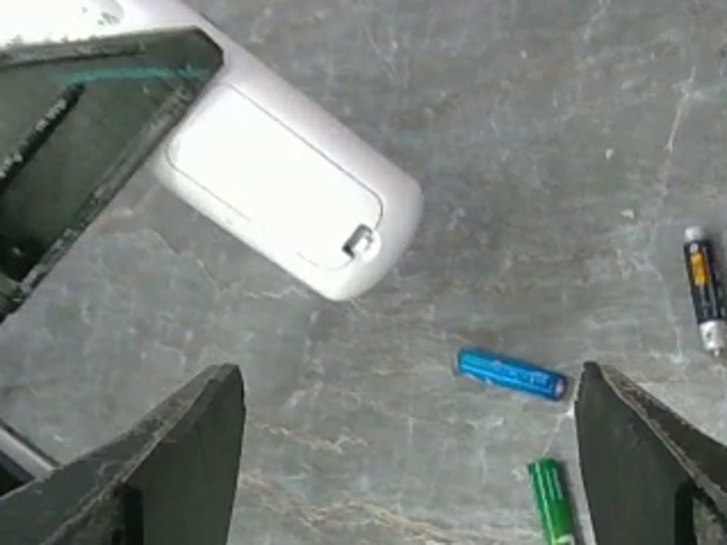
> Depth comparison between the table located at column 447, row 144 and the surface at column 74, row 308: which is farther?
The surface at column 74, row 308.
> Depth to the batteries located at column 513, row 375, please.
About 31.4 centimeters.
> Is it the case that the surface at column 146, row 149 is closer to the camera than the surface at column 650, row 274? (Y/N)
Y.
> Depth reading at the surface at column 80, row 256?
About 50.5 centimeters.
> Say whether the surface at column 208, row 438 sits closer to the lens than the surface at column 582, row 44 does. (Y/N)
Y.
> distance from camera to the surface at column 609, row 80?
About 33.5 centimeters.
